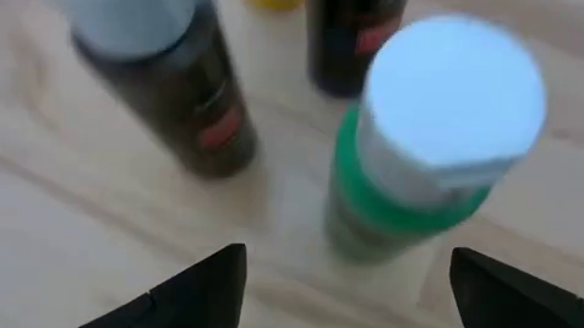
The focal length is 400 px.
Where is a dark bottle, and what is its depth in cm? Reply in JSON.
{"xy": [143, 15], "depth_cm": 7.3}
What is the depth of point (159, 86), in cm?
8.9
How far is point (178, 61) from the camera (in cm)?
8.6
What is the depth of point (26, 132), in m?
0.164
